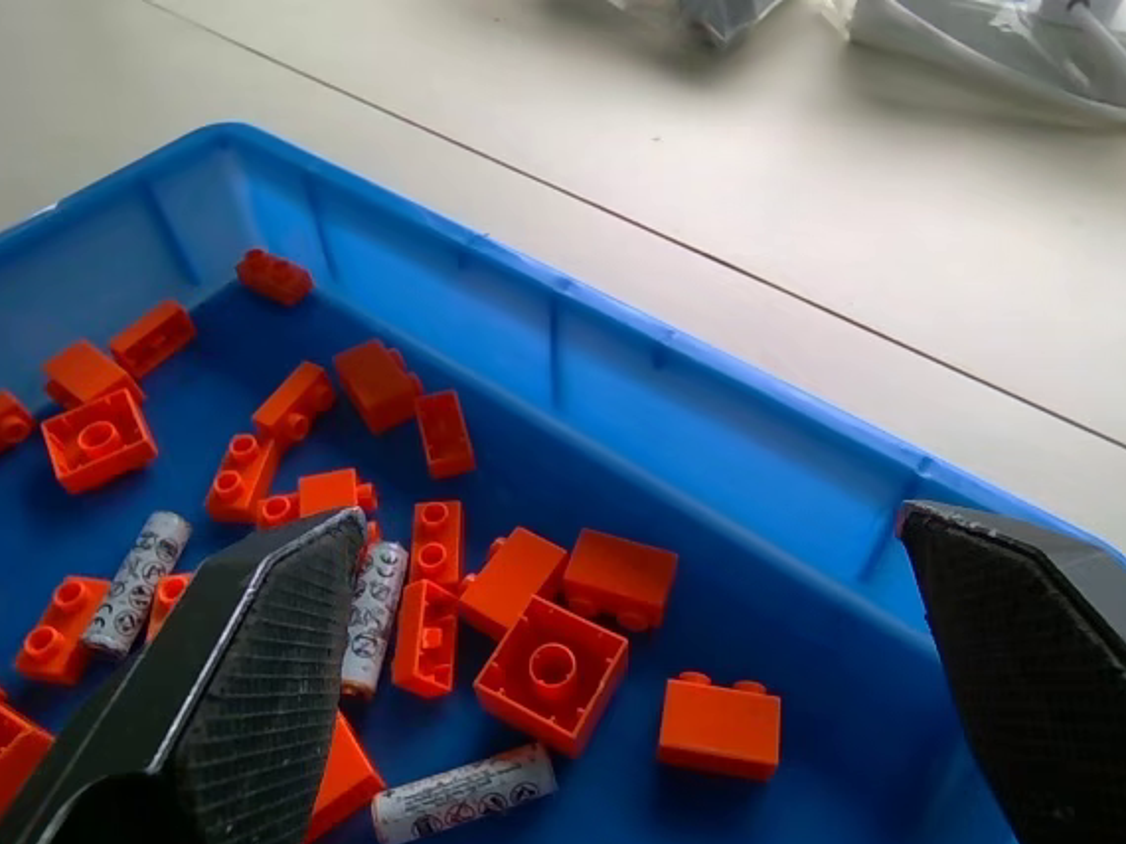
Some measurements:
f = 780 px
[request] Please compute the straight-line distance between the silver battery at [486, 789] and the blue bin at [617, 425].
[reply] 0.119 m
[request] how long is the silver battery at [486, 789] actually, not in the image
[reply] 0.045 m
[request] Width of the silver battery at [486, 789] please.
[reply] 0.013 m
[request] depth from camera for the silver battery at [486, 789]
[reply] 0.195 m
